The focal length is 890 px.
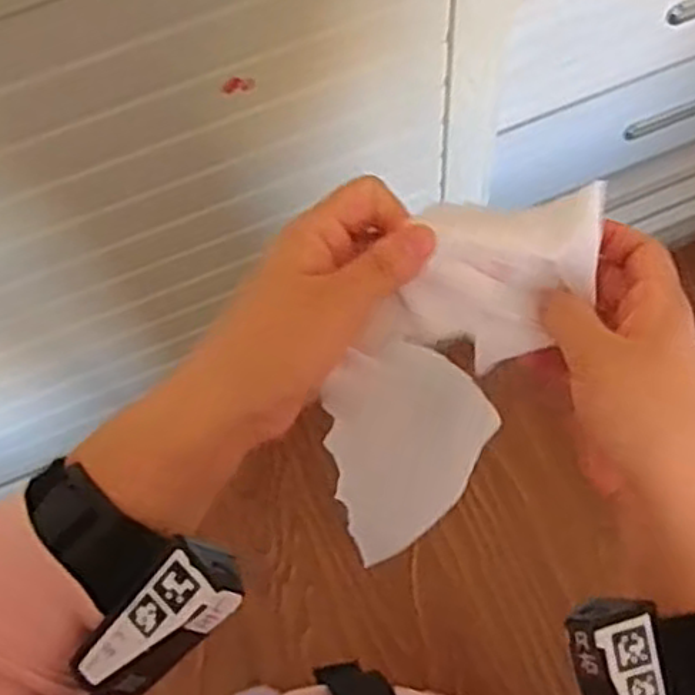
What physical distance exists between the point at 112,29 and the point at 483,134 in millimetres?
490

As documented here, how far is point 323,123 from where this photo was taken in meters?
0.87

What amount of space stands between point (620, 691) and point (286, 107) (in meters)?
0.63

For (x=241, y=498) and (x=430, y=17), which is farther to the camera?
(x=241, y=498)

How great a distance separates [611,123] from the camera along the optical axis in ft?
4.07

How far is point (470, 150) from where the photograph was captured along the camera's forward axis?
1.02m

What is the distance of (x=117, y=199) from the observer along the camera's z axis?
85.8 cm

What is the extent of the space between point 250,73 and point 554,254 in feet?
1.48

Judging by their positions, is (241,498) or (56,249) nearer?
(56,249)

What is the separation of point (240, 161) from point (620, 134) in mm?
670

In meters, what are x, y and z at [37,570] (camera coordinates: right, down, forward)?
(-0.123, 0.089, 0.360)

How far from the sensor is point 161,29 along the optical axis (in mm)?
685

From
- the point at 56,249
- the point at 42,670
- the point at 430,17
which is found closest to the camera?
the point at 42,670

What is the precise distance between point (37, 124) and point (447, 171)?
0.46m

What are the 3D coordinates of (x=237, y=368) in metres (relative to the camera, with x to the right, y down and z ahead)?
(-0.043, 0.008, 0.353)

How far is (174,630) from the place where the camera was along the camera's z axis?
1.122ft

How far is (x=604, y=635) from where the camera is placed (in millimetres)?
336

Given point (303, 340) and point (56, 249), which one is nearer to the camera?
point (303, 340)

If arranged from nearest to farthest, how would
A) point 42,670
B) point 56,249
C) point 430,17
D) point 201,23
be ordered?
point 42,670 < point 201,23 < point 430,17 < point 56,249

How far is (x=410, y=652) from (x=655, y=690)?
1.04 meters

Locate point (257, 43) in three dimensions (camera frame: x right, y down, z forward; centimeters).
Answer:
(-7.3, -24.9, 73.5)

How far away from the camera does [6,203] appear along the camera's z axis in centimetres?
79.7

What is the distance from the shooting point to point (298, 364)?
357mm
